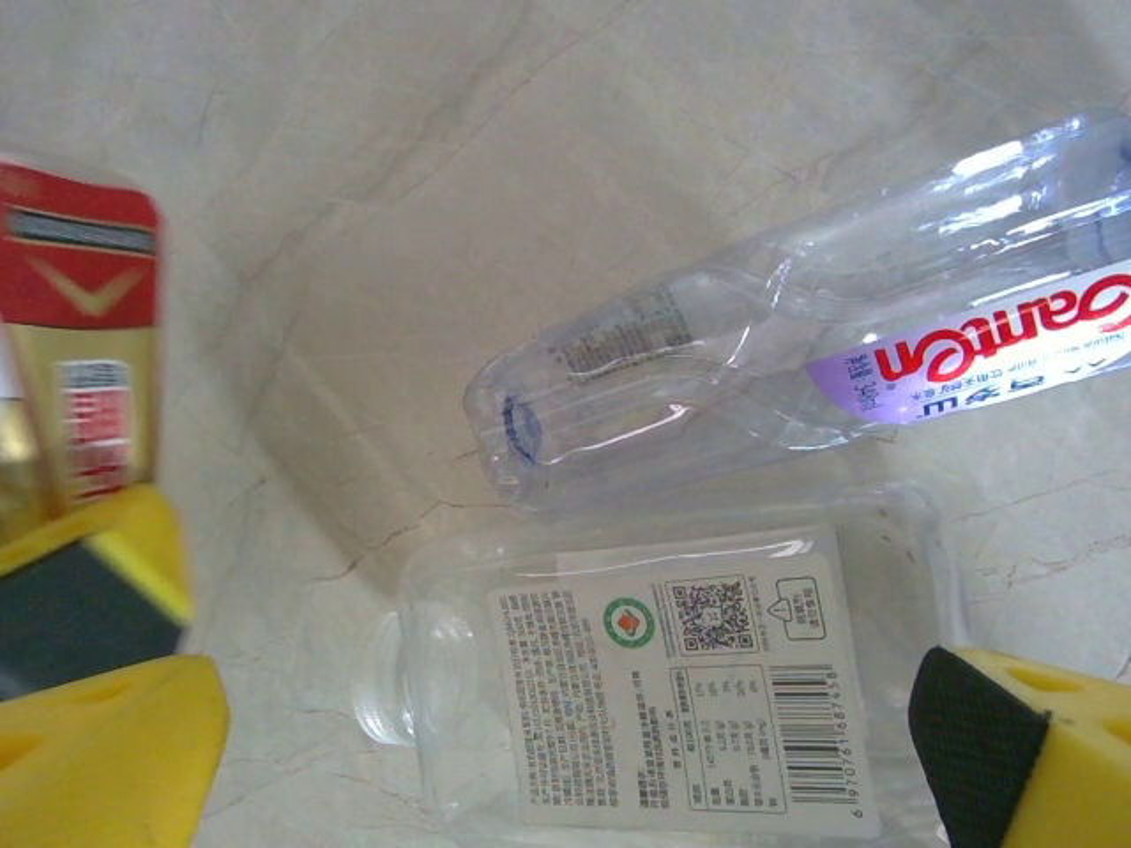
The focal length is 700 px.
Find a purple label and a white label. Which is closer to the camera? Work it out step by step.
Purple label: at (1047, 336), depth ~ 13.5 cm
White label: at (684, 693), depth ~ 16.0 cm
Comparison: 13.5 < 16.0
Closer to the camera: purple label
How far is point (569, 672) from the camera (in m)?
0.172
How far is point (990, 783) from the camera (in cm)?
7.7
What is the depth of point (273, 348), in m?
0.276
